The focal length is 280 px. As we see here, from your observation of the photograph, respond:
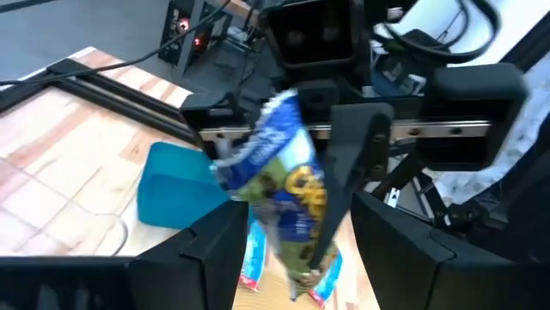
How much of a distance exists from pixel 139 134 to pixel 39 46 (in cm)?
188.9

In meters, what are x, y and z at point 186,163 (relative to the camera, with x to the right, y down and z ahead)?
(-0.162, 0.009, 0.497)

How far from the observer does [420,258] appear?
64 millimetres

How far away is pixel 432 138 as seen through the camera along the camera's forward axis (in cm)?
16.6

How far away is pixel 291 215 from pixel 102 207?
1.338 ft

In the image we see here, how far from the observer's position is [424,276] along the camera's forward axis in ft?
0.20

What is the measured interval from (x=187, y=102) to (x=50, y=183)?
1.179 ft

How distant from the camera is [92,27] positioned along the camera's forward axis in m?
2.20

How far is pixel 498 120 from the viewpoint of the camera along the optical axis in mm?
135

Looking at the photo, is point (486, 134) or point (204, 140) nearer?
point (486, 134)

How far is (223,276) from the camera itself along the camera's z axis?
7.4cm

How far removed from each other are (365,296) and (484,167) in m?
0.43

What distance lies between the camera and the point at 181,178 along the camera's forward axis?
19.79 inches

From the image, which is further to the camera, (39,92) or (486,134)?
(39,92)

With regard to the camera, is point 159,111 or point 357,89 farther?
point 159,111

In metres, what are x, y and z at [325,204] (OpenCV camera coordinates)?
(0.020, 0.019, 0.116)

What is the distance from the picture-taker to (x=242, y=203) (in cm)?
9.6

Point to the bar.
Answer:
(279, 172)
